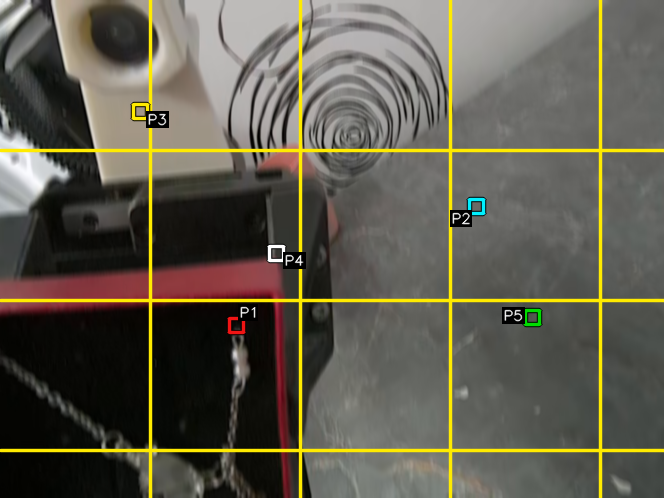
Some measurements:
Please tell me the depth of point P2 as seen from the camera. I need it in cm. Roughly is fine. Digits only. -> 54
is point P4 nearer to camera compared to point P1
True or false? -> false
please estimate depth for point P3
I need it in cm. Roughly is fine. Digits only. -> 18
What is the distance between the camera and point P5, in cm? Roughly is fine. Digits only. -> 42
